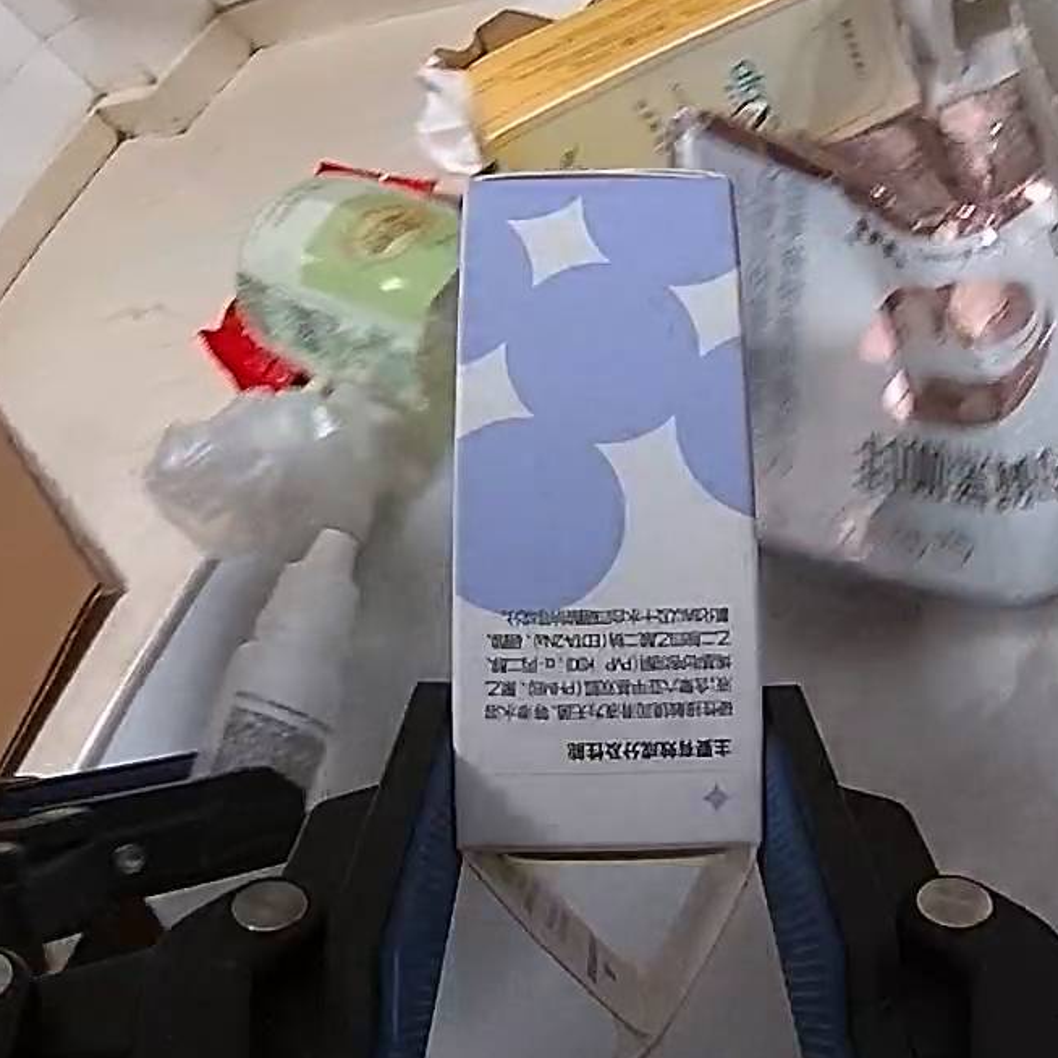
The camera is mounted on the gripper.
How wide is the box located at (602,500) where the fingers would close on it? Reply in plain English. If it isn't there, say "skip". To grasp the box located at (602,500), the gripper must open about 1.4 inches.
